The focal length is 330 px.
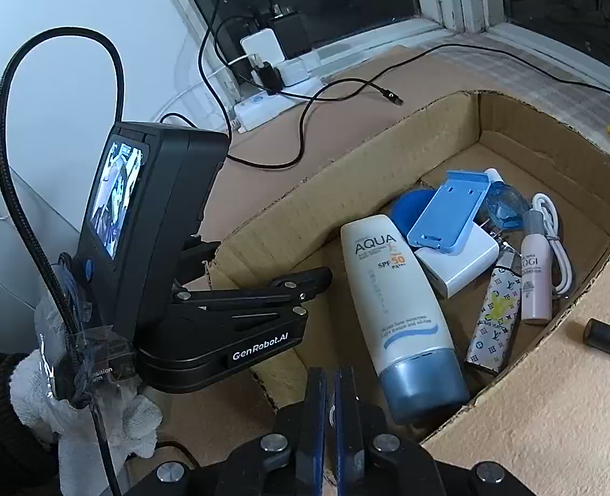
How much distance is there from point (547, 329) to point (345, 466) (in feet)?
0.362

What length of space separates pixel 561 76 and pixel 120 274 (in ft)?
1.746

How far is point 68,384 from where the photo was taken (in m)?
0.093

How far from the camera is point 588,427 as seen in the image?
120mm

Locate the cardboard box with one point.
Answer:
(598, 261)

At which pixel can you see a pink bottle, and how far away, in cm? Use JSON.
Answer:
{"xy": [537, 277], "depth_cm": 16.2}

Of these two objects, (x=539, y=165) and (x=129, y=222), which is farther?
(x=539, y=165)

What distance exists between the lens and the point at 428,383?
145 millimetres

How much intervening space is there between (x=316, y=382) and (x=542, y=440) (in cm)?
14.8

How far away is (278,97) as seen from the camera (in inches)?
16.30

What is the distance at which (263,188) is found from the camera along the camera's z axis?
0.341 m

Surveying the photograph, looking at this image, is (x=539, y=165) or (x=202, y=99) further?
(x=202, y=99)

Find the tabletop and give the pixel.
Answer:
(598,456)

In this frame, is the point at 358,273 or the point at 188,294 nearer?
the point at 188,294

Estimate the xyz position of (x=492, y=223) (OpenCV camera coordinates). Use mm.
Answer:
(129, -20, 206)

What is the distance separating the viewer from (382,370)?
0.162 metres

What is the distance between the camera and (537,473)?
12.0 cm

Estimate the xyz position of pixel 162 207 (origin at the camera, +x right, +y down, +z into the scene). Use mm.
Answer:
(-48, -15, 106)

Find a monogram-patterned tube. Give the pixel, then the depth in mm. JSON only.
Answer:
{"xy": [493, 323], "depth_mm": 170}

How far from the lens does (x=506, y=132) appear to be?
9.45 inches

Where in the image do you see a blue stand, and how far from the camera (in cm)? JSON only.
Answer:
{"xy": [447, 213], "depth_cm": 21.1}

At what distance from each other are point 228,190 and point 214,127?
5.82 inches

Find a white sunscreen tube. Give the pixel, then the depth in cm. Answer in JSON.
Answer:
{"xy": [395, 294], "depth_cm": 18.1}
